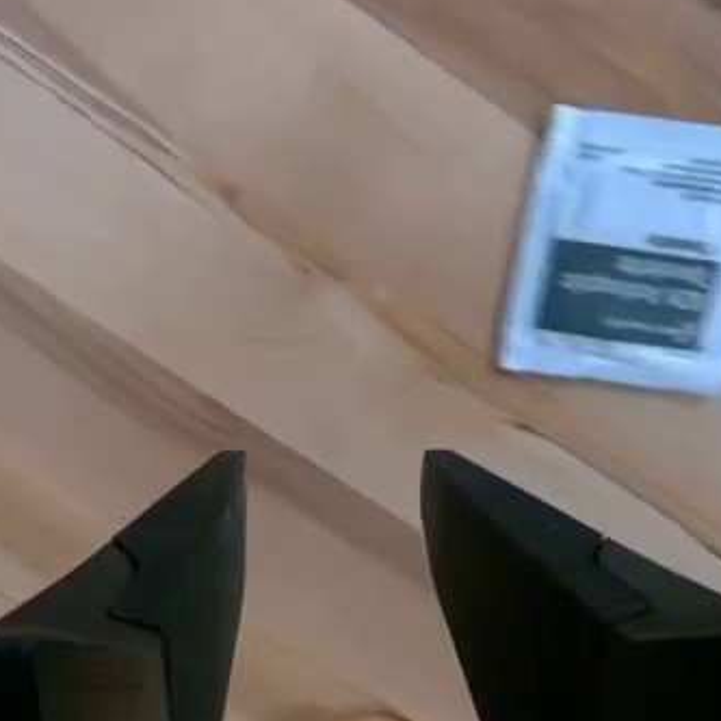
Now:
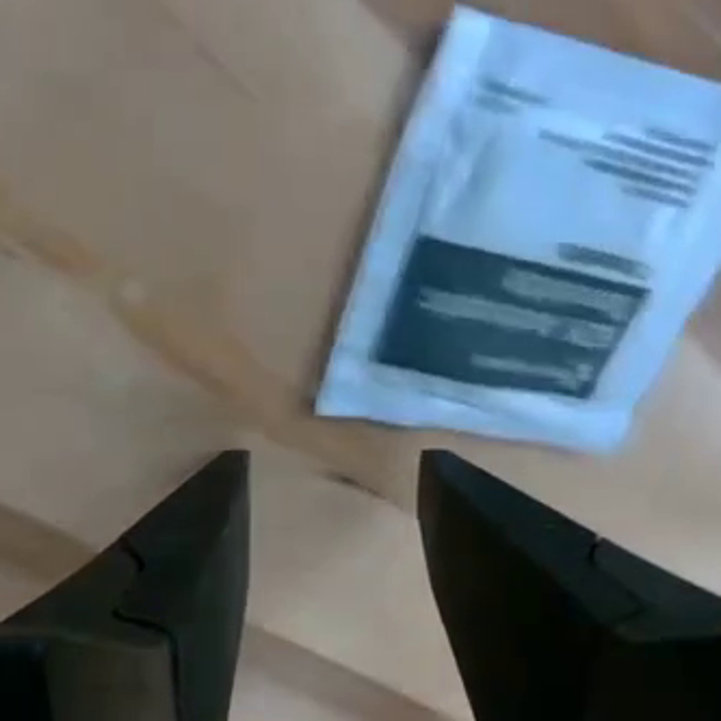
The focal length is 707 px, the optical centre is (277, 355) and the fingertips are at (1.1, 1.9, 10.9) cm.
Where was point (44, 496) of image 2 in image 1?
[315, 442]
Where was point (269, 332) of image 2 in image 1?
[464, 312]
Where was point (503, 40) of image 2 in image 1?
[586, 120]
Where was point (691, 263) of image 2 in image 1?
out of view
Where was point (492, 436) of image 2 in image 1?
[631, 384]
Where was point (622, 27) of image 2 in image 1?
[658, 104]
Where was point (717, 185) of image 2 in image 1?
out of view
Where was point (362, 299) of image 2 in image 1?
[522, 284]
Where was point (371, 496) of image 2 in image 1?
[542, 439]
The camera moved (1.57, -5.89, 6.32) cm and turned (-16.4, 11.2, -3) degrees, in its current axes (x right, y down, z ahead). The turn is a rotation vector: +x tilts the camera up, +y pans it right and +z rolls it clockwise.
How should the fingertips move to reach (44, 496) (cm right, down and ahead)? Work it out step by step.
Same point in image 1: (315, 442)
Lens distortion: small
Corrected for the turn = (315, 442) rotated by (16.4, -11.2, 3) degrees = (176, 236)
Disparity in y = 236 - 496 = -260 px
Pixels from centre = 236 - 355 = -119 px
Depth = (focal length * move down - pixels from centre * move ahead) / disparity = (707 * (-5.89) - (-119) * 6.32) / (-260) = (-4164.23 - (-752.08)) / (-260) = -3412.15 / (-260) = 13.1 cm
Right of the camera = (x - centre x) * depth / focal length = (44 - 277) * 13.1 / 707 = -4.3 cm
Down from the camera = (y - centre y) * depth / focal length = (496 - 355) * 13.1 / 707 = 2.6 cm
Offset = (right, down, depth) - fingertips = (-4.3, 2.6, 13.1) - (1.1, 1.9, 10.9) = (-5.4, 0.7, 2.2) cm
Would closing now pinch that exact spot? no
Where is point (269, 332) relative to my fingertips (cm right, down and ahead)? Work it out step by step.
Same point in image 1: (464, 312)
Lens distortion: small
Corrected for the turn = (464, 312) rotated by (16.4, -11.2, 3) degrees = (335, 111)
Disparity in y = 111 - 332 = -221 px
Pixels from centre = 111 - 355 = -244 px
Depth = (focal length * move down - pixels from centre * move ahead) / disparity = (707 * (-5.89) - (-244) * 6.32) / (-221) = (-4164.23 - (-1542.08)) / (-221) = -2622.15 / (-221) = 11.9 cm
Right of the camera = (x - centre x) * depth / focal length = (269 - 277) * 11.9 / 707 = -0.1 cm
Down from the camera = (y - centre y) * depth / focal length = (332 - 355) * 11.9 / 707 = -0.4 cm
Offset = (right, down, depth) - fingertips = (-0.1, -0.4, 11.9) - (1.1, 1.9, 10.9) = (-1.2, -2.3, 1.0) cm
Would closing now pinch that exact spot? no
